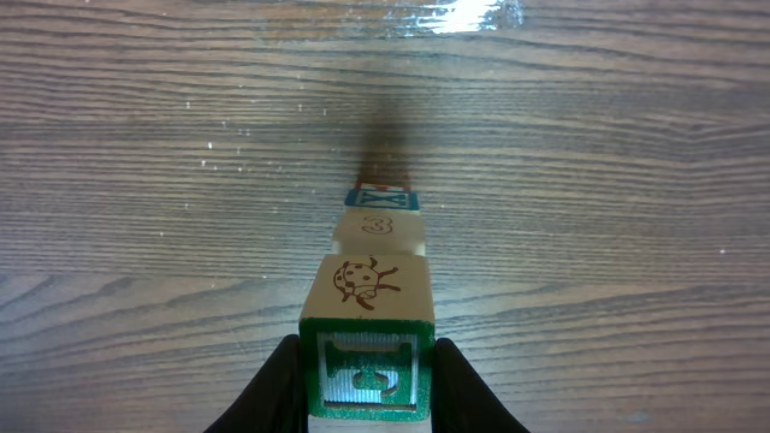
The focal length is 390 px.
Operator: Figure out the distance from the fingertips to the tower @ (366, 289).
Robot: ~0.7 inches.
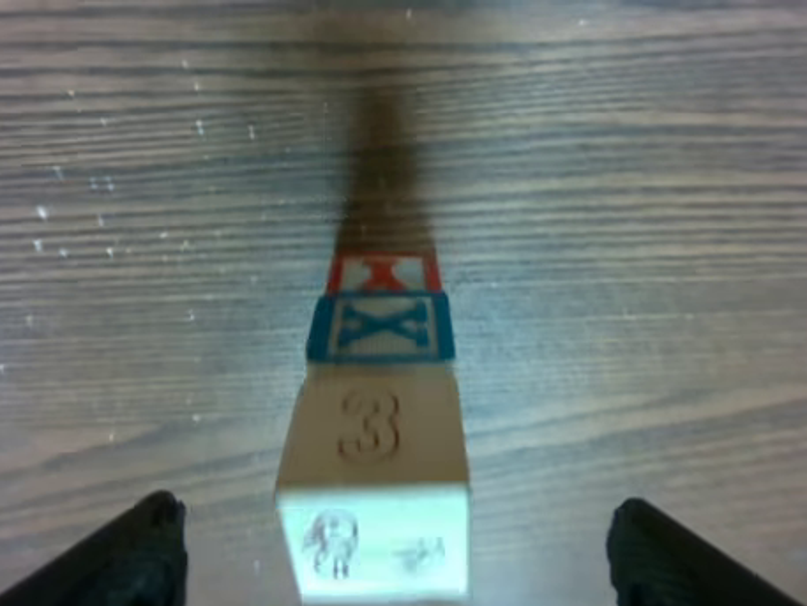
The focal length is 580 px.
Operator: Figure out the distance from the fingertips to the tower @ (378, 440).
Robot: ~0.6 inches.
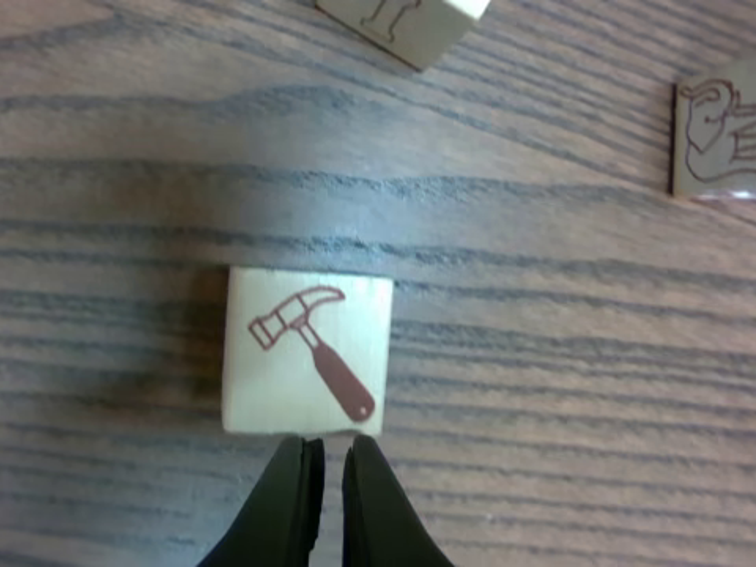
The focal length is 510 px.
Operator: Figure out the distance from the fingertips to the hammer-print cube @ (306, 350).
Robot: ~0.9 inches.
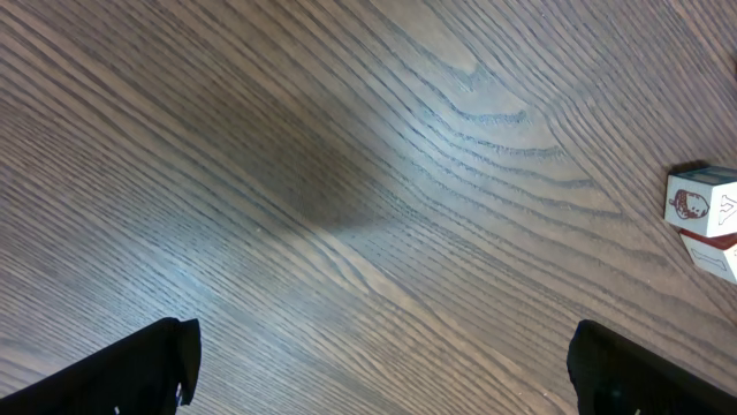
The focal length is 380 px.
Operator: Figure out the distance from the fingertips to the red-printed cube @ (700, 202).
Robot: ~8.8 inches.
